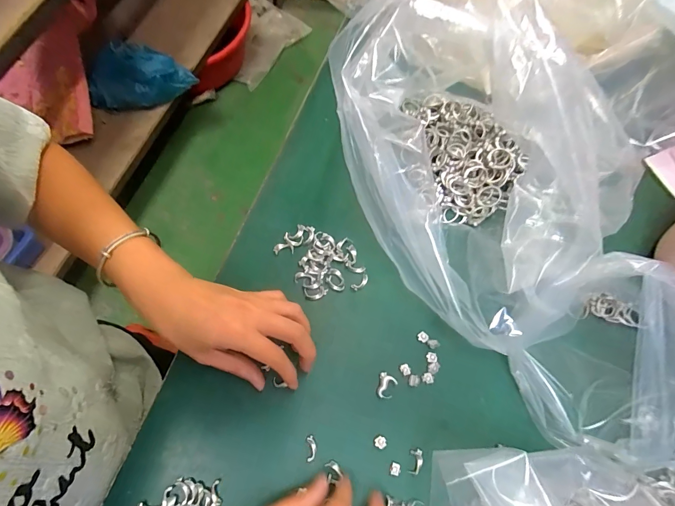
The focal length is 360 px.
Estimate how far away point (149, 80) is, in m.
0.91
